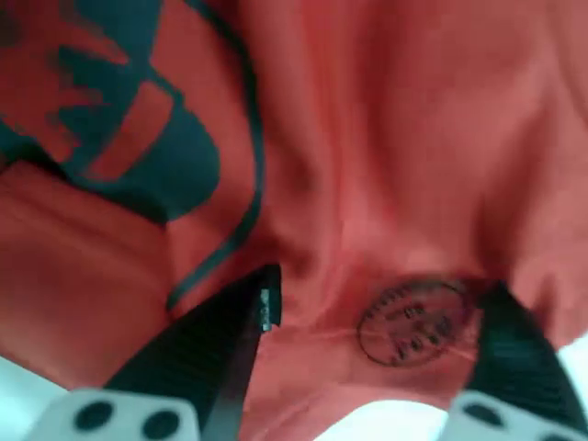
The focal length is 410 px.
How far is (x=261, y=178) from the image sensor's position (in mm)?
119

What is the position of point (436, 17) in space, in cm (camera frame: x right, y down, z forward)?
(3.0, -4.6, 9.3)

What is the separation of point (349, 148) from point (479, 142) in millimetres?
33

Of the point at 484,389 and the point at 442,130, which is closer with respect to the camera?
the point at 484,389

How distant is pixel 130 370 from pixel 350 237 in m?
0.069

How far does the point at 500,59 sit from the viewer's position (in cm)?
9.8

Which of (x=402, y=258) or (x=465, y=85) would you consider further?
(x=402, y=258)

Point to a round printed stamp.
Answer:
[413,322]

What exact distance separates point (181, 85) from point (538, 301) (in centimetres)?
11.7

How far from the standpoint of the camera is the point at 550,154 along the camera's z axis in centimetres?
10.5

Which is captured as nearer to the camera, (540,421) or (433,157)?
(540,421)

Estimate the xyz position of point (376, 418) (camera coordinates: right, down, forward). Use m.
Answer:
(0.030, 0.082, 0.173)

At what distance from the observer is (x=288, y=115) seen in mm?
105

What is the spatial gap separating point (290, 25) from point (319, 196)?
0.044 meters

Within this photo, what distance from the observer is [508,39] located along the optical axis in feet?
0.312

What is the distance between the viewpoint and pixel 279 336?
144mm

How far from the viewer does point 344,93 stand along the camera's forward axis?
106 millimetres

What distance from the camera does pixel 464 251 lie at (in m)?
0.123
